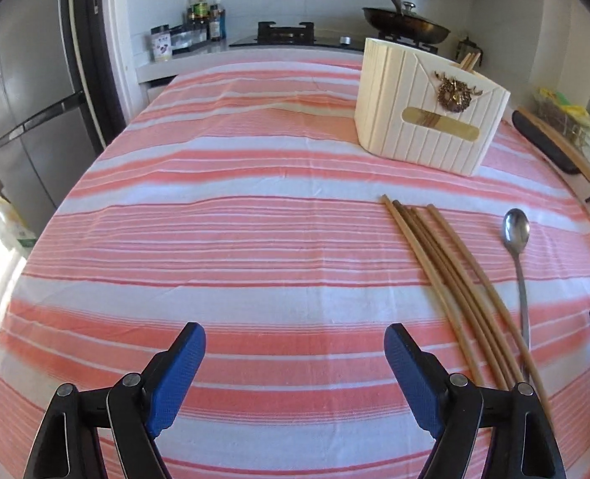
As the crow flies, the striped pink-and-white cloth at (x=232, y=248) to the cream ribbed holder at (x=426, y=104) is 22 cm.
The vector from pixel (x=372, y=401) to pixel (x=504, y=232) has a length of 20 cm.
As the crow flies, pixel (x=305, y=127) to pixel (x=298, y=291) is 22 cm.
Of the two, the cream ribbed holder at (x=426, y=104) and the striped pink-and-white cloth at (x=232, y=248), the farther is the cream ribbed holder.
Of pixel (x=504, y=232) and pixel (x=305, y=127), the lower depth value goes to pixel (x=504, y=232).
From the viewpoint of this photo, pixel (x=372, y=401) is 11 cm away.
